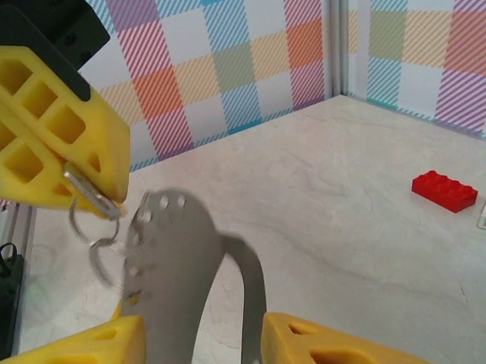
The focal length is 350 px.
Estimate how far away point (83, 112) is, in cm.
11.8
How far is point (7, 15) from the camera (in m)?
0.112
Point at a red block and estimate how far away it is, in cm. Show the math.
Pixel: (445, 191)
Edge pixels: (438, 204), (449, 179)
Size in pixels = sqrt((449 - 438)^2 + (204 - 179)^2) = 27 px
Physical size: about 3.4 cm
Distance = focal length * physical size / size in pixels = 350 * 3.4 / 27 = 44.1 cm
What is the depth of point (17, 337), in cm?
42.1
